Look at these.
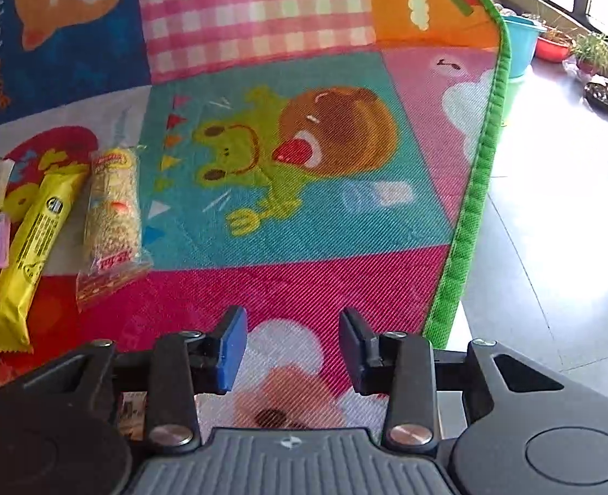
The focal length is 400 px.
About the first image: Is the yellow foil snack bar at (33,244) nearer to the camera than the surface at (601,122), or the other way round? The yellow foil snack bar at (33,244).
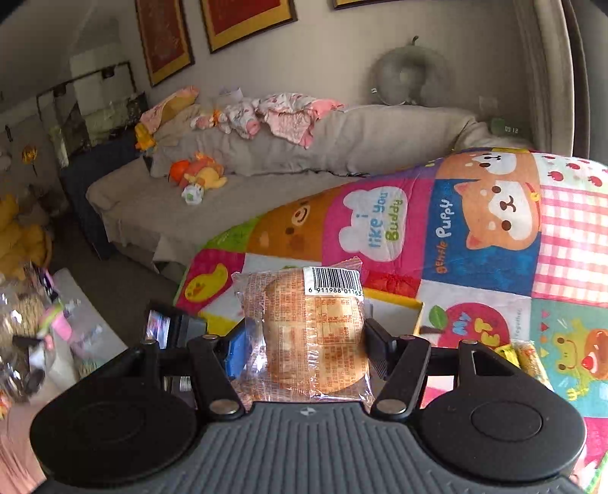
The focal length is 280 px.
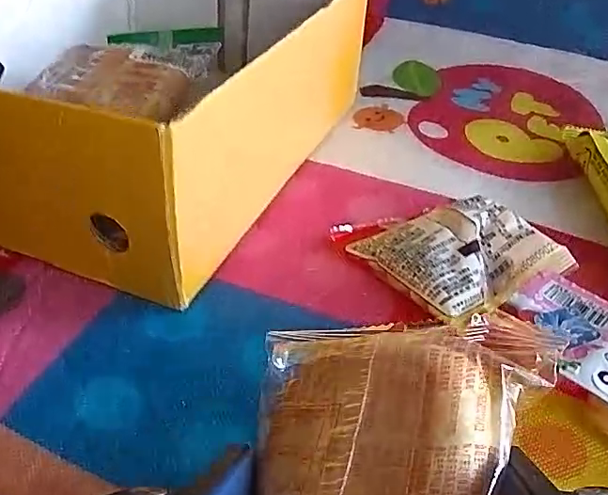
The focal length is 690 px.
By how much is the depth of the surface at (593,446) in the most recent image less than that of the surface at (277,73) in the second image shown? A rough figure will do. 43 inches.
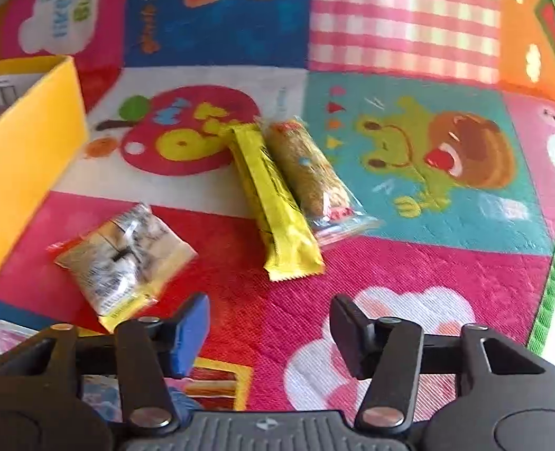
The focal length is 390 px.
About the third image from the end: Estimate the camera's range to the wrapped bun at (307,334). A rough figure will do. 5 inches.
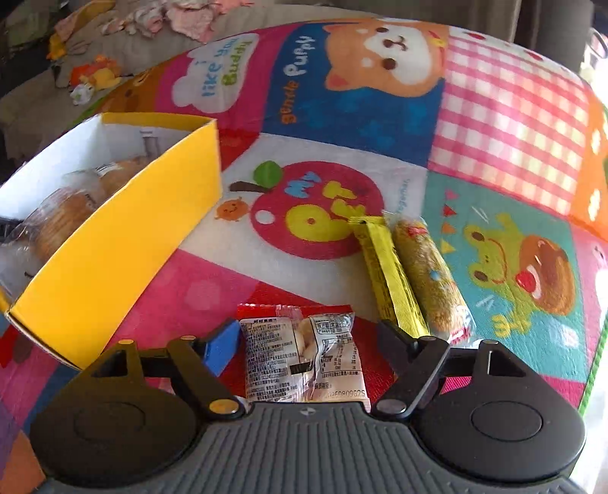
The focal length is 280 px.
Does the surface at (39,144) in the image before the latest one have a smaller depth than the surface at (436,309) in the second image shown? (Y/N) Y.
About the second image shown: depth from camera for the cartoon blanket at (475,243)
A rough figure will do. 16 inches.
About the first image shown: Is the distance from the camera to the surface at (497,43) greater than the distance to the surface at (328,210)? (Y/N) Y.
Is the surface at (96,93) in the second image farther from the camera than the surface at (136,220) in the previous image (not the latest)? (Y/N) Y.
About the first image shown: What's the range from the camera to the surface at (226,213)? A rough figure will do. 9 inches.
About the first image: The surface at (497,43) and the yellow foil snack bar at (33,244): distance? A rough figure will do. 16 inches.
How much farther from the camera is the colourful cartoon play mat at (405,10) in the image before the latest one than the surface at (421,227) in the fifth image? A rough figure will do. 5 inches.
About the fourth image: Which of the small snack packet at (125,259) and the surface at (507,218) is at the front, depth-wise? The small snack packet at (125,259).
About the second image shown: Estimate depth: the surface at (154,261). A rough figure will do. 44 inches.
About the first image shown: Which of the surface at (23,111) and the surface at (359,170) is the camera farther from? The surface at (23,111).
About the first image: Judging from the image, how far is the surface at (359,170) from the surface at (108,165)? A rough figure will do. 6 inches.
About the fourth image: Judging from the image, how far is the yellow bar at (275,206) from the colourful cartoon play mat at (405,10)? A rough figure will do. 10 inches.
